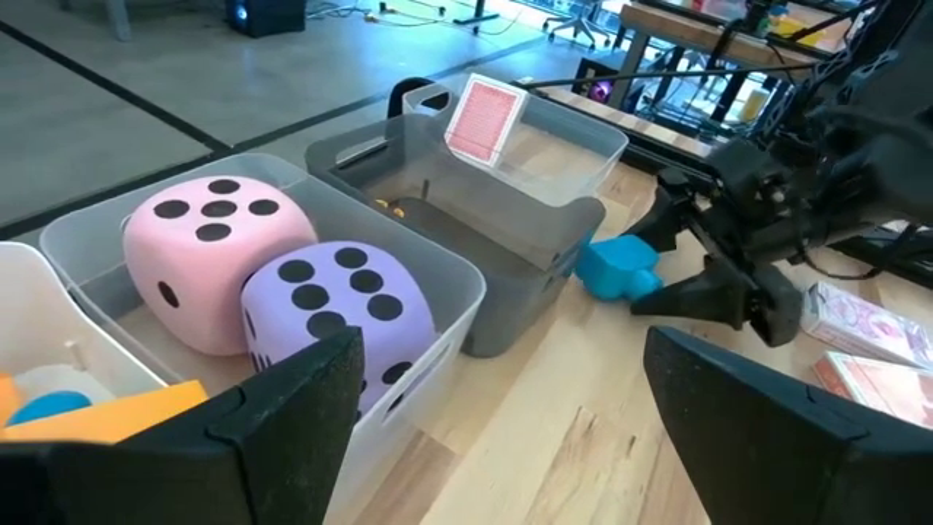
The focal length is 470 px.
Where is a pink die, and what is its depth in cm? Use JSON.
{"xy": [204, 270], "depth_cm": 23.4}
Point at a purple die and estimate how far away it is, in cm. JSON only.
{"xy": [343, 315], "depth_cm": 21.6}
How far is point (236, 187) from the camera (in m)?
0.280
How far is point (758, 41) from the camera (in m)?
1.514
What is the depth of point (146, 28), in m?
2.954
